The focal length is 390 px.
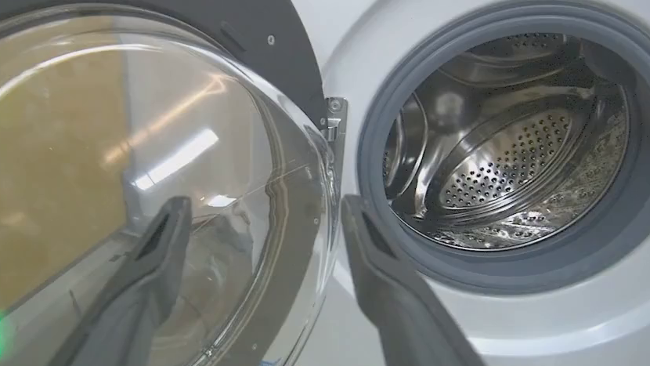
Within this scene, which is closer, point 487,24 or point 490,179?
point 487,24

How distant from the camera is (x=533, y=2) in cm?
39.6

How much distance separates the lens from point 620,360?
50.3 centimetres

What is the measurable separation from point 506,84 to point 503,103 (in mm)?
39

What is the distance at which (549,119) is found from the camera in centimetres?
74.1

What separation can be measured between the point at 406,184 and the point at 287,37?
0.59 meters

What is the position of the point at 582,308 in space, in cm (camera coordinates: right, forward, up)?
(31.3, 50.4, -15.4)

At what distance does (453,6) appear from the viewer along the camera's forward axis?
1.321 ft

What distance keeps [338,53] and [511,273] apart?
0.34m

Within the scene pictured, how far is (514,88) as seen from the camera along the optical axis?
0.75 meters

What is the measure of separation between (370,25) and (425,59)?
6.8 cm

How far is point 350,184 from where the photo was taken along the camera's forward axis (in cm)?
48.0

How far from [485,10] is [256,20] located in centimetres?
25.2

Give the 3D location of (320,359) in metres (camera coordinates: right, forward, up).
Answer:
(-0.008, 0.561, -0.257)

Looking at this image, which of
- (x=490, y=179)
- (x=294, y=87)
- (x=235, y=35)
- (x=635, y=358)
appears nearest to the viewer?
(x=235, y=35)

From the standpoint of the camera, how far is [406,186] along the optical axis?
859 millimetres

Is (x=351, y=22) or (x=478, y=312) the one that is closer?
(x=351, y=22)

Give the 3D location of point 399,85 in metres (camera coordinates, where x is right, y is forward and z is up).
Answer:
(0.079, 0.436, 0.107)

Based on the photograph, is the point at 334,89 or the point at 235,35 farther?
the point at 334,89

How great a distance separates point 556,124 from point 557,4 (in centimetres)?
39.5

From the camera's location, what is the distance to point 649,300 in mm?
489

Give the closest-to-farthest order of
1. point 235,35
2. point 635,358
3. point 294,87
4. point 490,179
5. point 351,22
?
point 235,35
point 294,87
point 351,22
point 635,358
point 490,179

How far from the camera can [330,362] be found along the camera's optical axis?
0.56m
